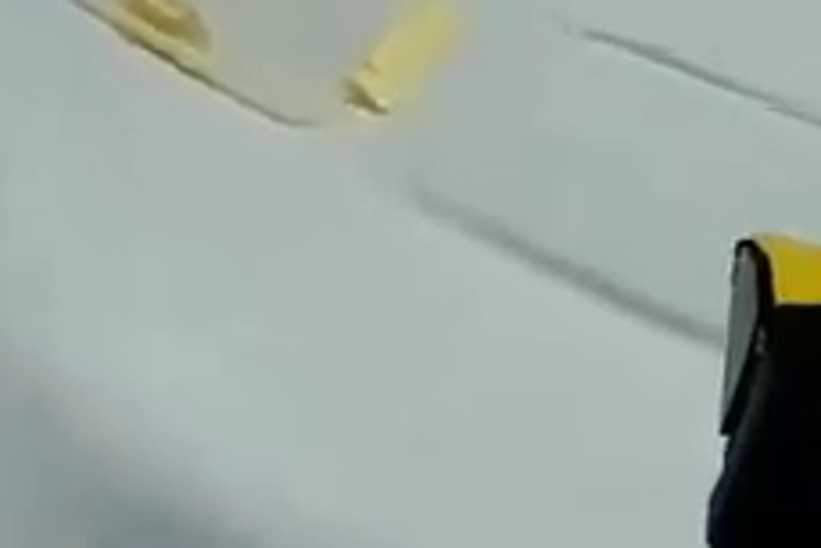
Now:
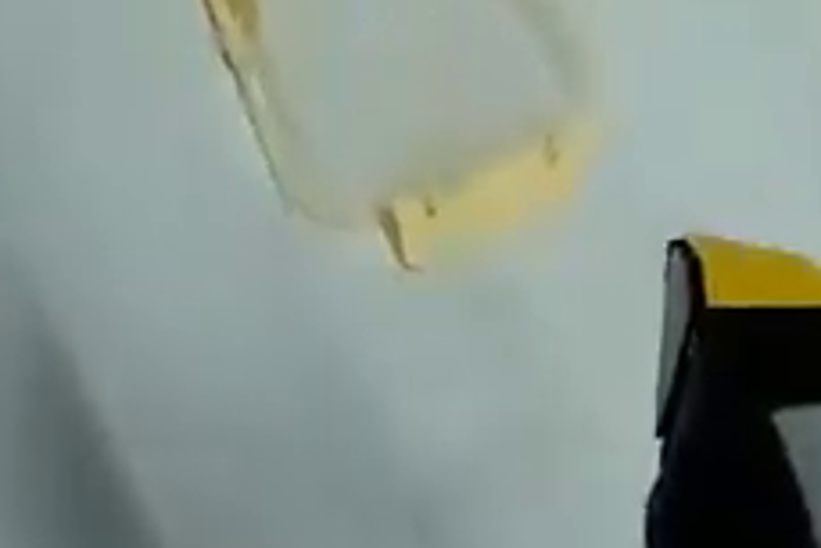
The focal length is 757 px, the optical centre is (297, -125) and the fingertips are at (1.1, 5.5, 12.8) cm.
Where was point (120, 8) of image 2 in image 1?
[107, 85]
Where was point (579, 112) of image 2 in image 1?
out of view
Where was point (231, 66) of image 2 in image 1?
[196, 75]
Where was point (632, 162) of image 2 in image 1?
out of view
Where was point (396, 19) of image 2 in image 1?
out of view
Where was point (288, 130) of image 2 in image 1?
[259, 85]
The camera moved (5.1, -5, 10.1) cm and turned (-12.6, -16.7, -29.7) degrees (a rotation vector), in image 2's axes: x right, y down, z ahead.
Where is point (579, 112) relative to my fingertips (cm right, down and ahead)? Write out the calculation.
Match in image 1: out of view, so can't triangulate
Depth: about 22.5 cm
Right of the camera: about 9.1 cm
Down from the camera: about 7.7 cm
Offset = (right, down, depth) - fingertips = (9.1, 7.7, 22.5) - (1.1, 5.5, 12.8) = (8.0, 2.2, 9.7) cm
Is that point where the fingertips would close? no
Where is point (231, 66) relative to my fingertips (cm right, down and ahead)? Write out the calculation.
Match in image 1: (196, 75)
Lens distortion: small
With the camera's turn undone = (196, 75) rotated by (12.6, 16.7, 29.7) degrees = (368, -109)
Parallax in y = -109 - 66 = -175 px
Pixels from centre = -109 - (-125) = 16 px
Depth = (focal length * move down - pixels from centre * move ahead) / parallax = (757 * (-5) - 16 * 10.1) / (-175) = (-3785 - 161.6) / (-175) = -3946.6 / (-175) = 22.6 cm
Right of the camera = (x - centre x) * depth / focal length = (231 - 297) * 22.6 / 757 = -2.0 cm
Down from the camera = (y - centre y) * depth / focal length = (66 - (-125)) * 22.6 / 757 = 5.7 cm
Offset = (right, down, depth) - fingertips = (-2.0, 5.7, 22.6) - (1.1, 5.5, 12.8) = (-3.1, 0.2, 9.8) cm
Is that point where the fingertips would close? no
